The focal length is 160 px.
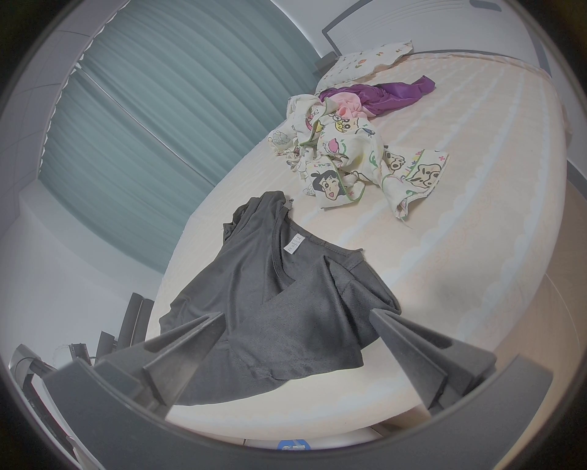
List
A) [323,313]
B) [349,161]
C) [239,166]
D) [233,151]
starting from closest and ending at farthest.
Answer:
[323,313]
[349,161]
[239,166]
[233,151]

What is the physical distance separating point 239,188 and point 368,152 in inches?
22.61

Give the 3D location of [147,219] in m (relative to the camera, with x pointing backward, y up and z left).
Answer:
(-1.509, 0.187, 1.784)

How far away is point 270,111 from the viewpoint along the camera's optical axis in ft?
4.20

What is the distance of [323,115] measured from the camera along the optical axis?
22.4 centimetres

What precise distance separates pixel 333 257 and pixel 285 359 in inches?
4.63

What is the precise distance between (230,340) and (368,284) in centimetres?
17.4

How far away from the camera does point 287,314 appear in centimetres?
15.0

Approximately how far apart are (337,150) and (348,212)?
3.44 inches

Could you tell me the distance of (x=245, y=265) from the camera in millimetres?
280

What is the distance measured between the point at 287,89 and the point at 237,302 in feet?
5.85

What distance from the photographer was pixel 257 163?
2.318 feet

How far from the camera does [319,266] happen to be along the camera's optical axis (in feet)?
0.54

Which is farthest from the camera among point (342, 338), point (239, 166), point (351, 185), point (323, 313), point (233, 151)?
point (233, 151)

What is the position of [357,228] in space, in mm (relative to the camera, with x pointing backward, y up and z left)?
(-186, 8, -78)

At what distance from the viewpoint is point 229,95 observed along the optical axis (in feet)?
3.54

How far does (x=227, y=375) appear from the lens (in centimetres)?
16.0

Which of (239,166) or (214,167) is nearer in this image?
(239,166)

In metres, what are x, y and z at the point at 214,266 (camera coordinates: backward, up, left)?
(-0.343, -0.073, 0.184)

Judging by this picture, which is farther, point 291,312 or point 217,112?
point 217,112

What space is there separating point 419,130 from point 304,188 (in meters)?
0.23

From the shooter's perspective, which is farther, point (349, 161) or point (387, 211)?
point (349, 161)

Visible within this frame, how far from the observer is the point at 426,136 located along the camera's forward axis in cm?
18.1
